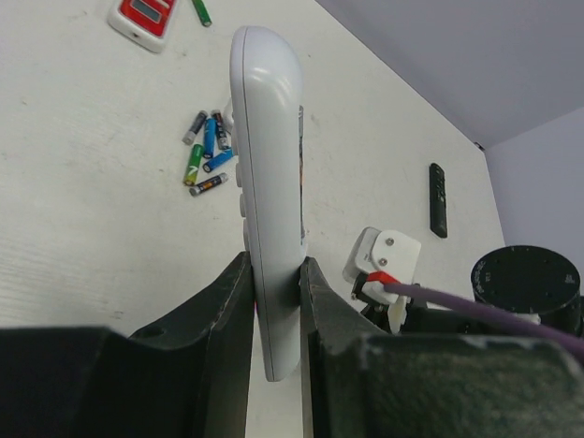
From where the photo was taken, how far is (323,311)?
88mm

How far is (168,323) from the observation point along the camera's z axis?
7.7 centimetres

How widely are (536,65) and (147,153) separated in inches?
31.70

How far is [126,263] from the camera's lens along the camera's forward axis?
286 mm

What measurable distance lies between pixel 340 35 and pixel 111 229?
533 millimetres

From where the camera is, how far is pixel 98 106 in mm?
310

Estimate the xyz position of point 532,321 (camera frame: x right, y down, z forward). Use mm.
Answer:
(135, 58, 205)

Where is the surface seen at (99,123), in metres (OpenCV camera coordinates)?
(-0.162, -0.081, 0.306)

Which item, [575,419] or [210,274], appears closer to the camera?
[575,419]

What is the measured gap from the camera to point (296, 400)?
1.20 inches

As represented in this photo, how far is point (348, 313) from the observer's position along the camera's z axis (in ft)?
0.280

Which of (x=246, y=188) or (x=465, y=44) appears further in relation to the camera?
(x=465, y=44)

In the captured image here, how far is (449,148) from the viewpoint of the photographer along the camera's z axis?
2.673 ft

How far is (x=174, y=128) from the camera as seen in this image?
0.354 meters

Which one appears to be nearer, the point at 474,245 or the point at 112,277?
the point at 112,277

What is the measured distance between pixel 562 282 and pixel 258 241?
0.616 feet

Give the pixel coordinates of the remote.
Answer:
(268,170)

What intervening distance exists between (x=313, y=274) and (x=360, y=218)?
1.314ft
